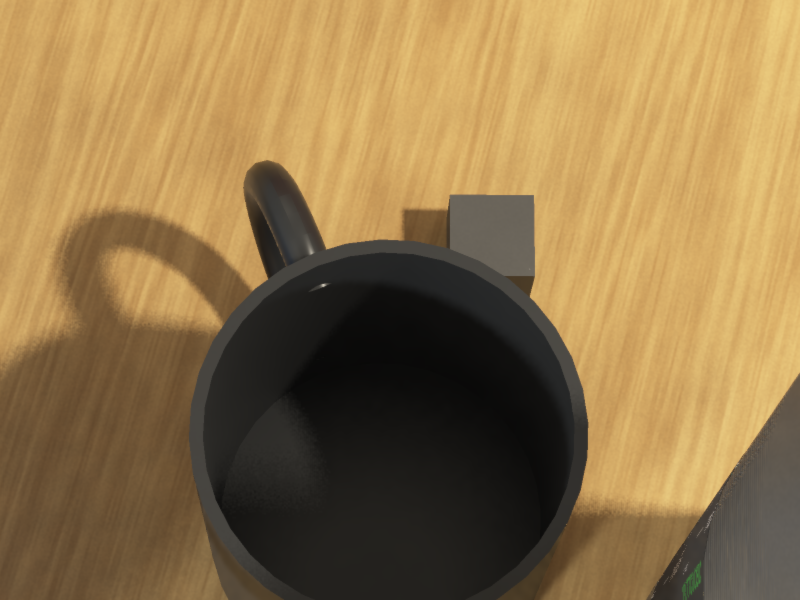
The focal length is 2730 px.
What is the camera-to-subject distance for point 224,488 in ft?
2.24

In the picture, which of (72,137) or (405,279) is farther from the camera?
(72,137)

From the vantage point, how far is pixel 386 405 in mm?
690

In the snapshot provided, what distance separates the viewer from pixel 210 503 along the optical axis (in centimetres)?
58.2

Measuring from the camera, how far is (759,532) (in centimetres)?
45.7

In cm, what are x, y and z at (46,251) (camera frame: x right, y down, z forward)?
(-9.1, -1.2, 70.3)

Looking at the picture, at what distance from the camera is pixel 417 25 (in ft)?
2.37

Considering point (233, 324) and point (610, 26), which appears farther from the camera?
point (610, 26)

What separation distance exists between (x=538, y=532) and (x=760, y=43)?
146mm

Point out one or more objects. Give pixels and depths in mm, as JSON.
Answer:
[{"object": "mug", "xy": [382, 421], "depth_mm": 689}]

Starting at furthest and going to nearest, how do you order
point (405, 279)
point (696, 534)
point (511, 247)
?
point (511, 247), point (405, 279), point (696, 534)

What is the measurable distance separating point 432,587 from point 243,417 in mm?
64

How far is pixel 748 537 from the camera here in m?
0.47

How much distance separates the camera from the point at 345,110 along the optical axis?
71.5cm

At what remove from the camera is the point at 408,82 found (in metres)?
0.72

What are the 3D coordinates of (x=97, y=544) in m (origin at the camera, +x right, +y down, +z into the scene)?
(-0.076, 0.061, 0.683)

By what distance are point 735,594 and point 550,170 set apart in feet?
0.79

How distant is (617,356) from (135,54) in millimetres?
149
